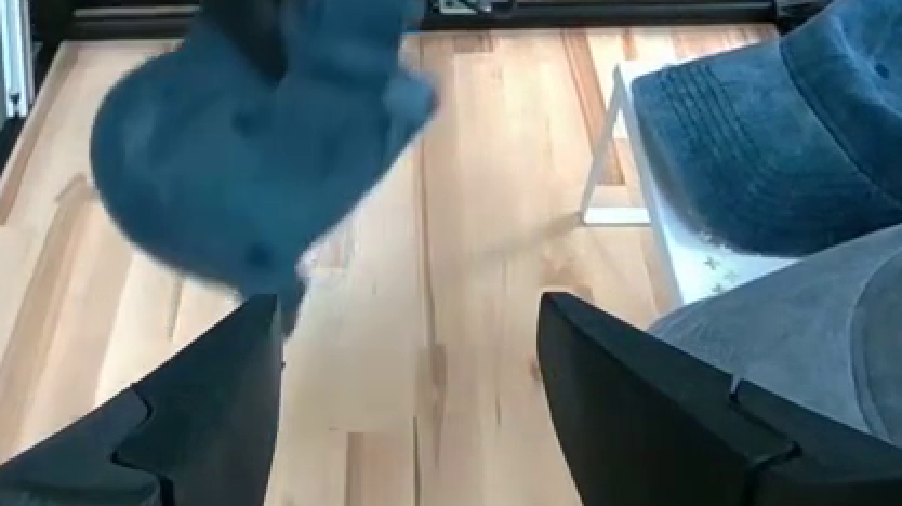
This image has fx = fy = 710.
Prompt: Along the tool's pointing axis, how far past the tip is the hat @ (846, 128)?
Response: 231 mm more.

Prompt: Need the left-right offset of the hat @ (846, 128) wrt the fingertips.
Response: Probably 222 mm to the right.

